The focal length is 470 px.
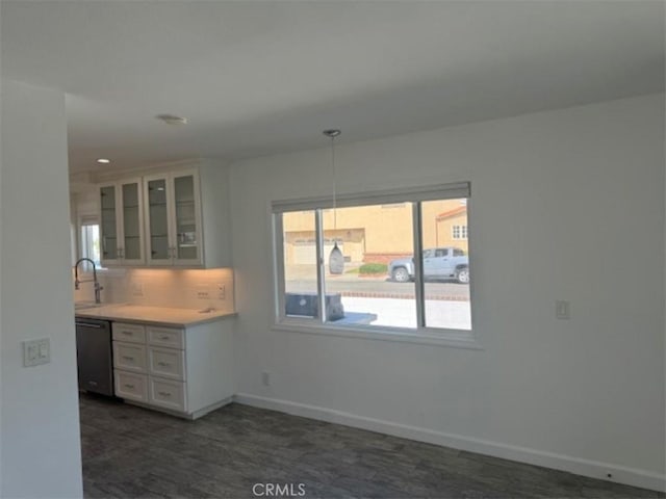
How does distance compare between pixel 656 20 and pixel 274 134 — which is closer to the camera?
pixel 656 20

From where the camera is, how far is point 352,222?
12.8 feet

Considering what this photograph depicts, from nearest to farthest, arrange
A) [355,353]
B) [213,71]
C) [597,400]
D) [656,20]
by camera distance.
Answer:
[656,20] < [213,71] < [597,400] < [355,353]

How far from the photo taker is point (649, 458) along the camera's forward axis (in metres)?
2.79

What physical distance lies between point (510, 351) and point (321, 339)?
5.08 ft

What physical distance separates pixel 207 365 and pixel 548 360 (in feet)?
9.28

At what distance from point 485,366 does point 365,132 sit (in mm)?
1878

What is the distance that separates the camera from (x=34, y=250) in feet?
7.15

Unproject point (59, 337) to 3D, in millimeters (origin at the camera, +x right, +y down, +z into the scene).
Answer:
(-1326, 427, 2268)

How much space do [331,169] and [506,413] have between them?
226 cm

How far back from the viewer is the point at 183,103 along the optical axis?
2.56 meters

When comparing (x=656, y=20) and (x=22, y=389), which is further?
(x=22, y=389)

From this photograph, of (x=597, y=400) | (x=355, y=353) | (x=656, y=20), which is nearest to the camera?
(x=656, y=20)

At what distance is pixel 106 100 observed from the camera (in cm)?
245

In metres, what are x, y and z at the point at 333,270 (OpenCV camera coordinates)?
(0.00, 0.16, 3.45)

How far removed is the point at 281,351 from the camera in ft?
13.9

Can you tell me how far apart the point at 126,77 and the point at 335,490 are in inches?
102

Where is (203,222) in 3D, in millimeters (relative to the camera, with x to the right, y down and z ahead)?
(-1180, -242, 4254)

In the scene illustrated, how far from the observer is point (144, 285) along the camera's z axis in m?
5.25

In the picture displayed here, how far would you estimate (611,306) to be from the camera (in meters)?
2.86

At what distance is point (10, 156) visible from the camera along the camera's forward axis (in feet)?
6.90

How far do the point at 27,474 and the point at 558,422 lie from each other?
9.88 ft
